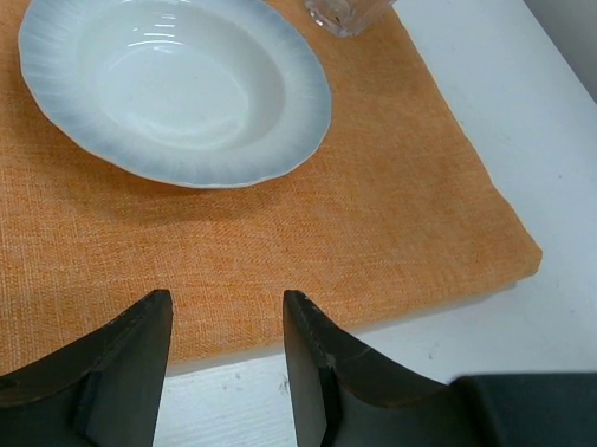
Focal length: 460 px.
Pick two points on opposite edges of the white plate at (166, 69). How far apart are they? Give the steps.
Physical span ~ 17.7 cm
Opposite edges: (29, 5), (320, 143)
Span in the image = sqrt((320 - 29)**2 + (143 - 5)**2) = 322 px
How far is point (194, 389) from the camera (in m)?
0.233
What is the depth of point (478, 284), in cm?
31.7
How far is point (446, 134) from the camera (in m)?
0.385
